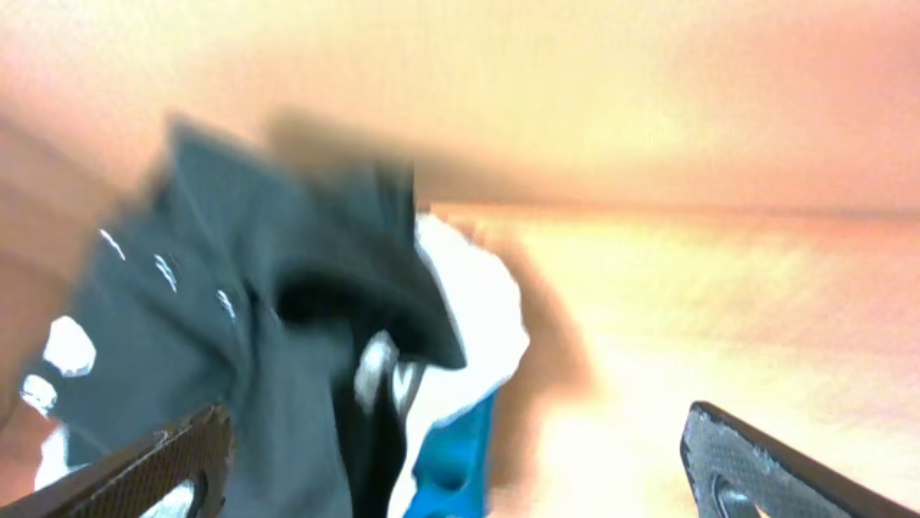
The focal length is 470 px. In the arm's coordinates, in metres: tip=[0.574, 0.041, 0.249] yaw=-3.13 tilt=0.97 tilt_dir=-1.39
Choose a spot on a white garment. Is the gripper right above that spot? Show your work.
White garment: pixel (480, 292)
Going straight down, the gripper lands at: (547, 483)
Error right in the image ≈ -0.027 m
Error up in the image ≈ 0.104 m
Image right, in the arm's axes = (cos(yaw), sin(yaw)) = (cos(-3.13), sin(-3.13)) = (-1.000, -0.012)
Image up, in the arm's axes = (-sin(yaw), cos(yaw)) = (0.012, -1.000)
Move = error right × image right + error up × image up = -0.027 × (-1.000, -0.012) + 0.104 × (0.012, -1.000) = (0.028, -0.104) m
Goal = tip + move = (0.574, 0.041) + (0.028, -0.104) = (0.602, -0.063) m
Length of the move = √(0.028² + (-0.104)²) = 0.108 m
Lined up (within 0.02 m)? 0.108 ≥ 0.02, so no
